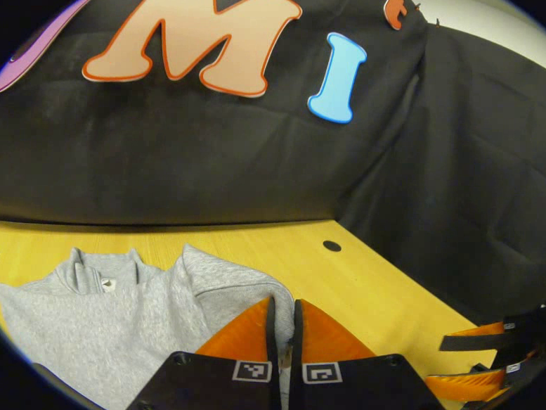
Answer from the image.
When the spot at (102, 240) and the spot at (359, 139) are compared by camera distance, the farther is the spot at (359, 139).
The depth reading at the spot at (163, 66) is 0.254 m.
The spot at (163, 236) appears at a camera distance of 0.402 m.
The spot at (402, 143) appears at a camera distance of 0.697 m.
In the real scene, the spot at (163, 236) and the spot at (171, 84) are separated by 0.313 m, point to point.
